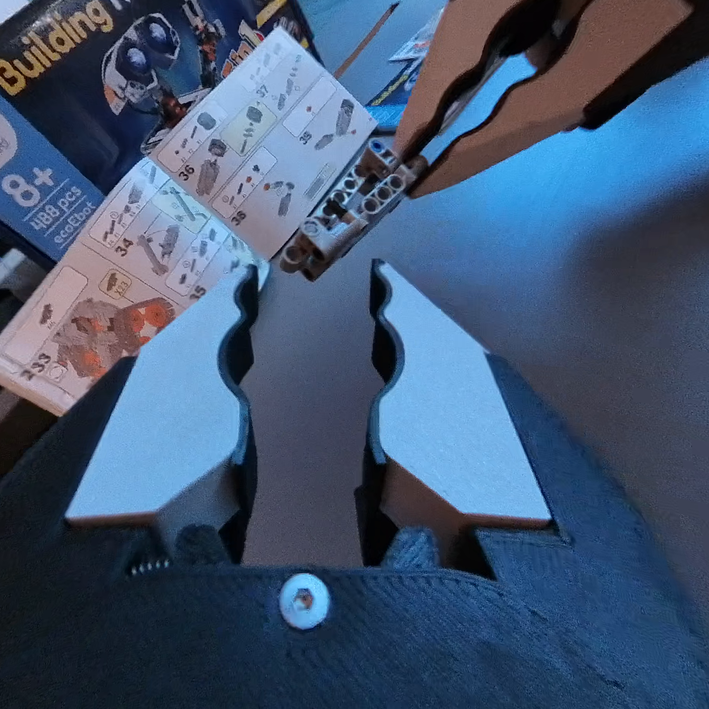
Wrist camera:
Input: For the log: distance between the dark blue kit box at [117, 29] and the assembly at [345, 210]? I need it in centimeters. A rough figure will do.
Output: ~26 centimetres
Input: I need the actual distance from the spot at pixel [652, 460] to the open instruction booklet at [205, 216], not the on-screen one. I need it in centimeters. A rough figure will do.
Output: ~30 centimetres
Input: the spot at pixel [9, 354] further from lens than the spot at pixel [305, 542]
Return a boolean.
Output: true
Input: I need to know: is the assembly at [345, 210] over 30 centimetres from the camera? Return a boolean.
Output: false
